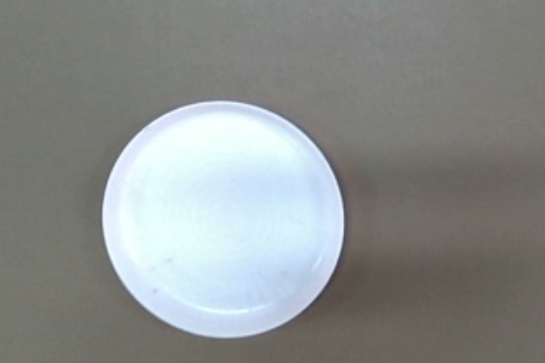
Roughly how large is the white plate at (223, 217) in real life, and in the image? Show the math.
Actual size ≈ 18.6 cm
Edges: (101, 219), (344, 219)
Size in pixels = 344 − 101 = 243 px
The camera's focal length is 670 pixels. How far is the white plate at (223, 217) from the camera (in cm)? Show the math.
Distance from the camera = focal length × actual size ÷ size in pixels = 670 × 18.6 ÷ 243 = 51.3 cm
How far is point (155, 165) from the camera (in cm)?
52.2
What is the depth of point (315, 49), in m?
0.511
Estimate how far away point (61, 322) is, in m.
0.545
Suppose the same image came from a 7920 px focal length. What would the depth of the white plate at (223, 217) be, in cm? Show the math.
Distance from the camera = focal length × actual size ÷ size in pixels = 7920 × 18.6 ÷ 243 = 606.2 cm
